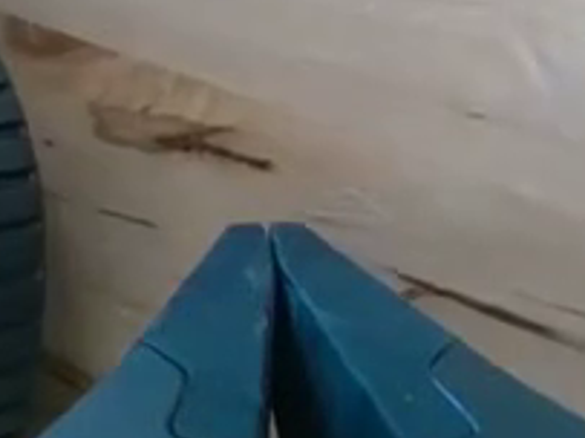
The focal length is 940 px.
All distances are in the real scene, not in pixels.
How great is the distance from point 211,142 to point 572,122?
0.04m

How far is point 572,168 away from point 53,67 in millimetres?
75

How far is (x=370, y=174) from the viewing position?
0.11 meters

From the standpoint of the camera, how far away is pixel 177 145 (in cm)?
12.4

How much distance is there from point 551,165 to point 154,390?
50mm

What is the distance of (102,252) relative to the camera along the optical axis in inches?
5.34

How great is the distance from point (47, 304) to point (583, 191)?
0.275 feet

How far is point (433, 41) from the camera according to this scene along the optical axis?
10.1cm

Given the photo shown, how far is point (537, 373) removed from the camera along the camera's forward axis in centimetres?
10.3

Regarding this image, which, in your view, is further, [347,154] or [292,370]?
[347,154]

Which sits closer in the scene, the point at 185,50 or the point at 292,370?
the point at 292,370

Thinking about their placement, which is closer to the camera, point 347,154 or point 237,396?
point 237,396

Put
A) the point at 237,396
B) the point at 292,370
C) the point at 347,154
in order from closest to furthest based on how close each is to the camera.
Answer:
the point at 237,396 < the point at 292,370 < the point at 347,154

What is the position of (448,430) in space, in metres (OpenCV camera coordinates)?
(0.010, 0.014, 0.064)

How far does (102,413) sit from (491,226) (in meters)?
0.05

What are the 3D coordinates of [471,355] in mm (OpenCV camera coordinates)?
(13, 10, 76)

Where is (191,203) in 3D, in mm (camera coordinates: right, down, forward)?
(-14, -2, 124)

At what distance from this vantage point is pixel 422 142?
0.343ft

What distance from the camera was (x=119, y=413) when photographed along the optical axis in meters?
0.06

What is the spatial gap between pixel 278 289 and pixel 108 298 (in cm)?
5.5

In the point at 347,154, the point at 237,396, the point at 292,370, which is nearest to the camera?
the point at 237,396

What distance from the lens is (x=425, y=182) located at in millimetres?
105

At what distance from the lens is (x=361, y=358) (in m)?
0.07
